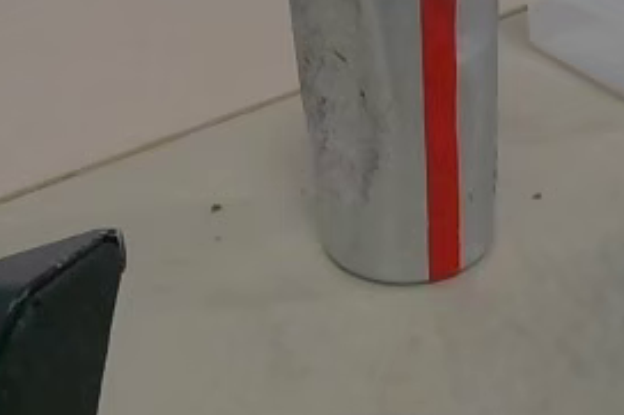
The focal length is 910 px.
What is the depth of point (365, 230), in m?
0.244
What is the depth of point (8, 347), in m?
0.071
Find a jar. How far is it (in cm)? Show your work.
Location: (398, 88)
Edges: (299, 70), (495, 53)
Size in pixels = √((495 - 299)² + (70 - 53)²) = 197 px
True size ≈ 5.1 cm
Depth = focal length · true size / size in pixels = 910 · 5.1 / 197 = 23.6 cm
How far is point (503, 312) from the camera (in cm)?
23.7
